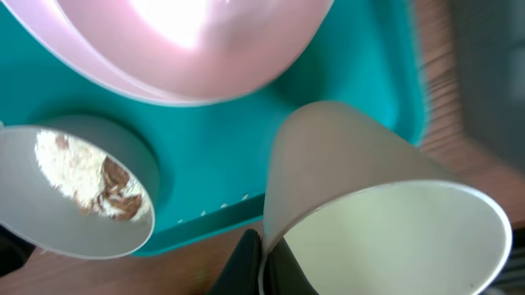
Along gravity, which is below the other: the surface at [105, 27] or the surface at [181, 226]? The surface at [181, 226] is lower.
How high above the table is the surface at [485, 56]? It's 0.026 m up.
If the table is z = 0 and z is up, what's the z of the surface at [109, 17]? It's 0.026 m up.
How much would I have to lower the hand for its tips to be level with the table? The tips are 0.113 m up.
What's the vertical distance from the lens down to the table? It's 0.176 m up.
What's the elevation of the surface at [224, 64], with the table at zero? Its height is 0.021 m.
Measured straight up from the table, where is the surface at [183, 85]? Its height is 0.043 m.
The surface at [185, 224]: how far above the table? Its height is 0.000 m.
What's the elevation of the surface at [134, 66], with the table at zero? It's 0.043 m up.
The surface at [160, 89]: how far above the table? Its height is 0.051 m.
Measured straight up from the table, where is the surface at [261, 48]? Its height is 0.021 m.
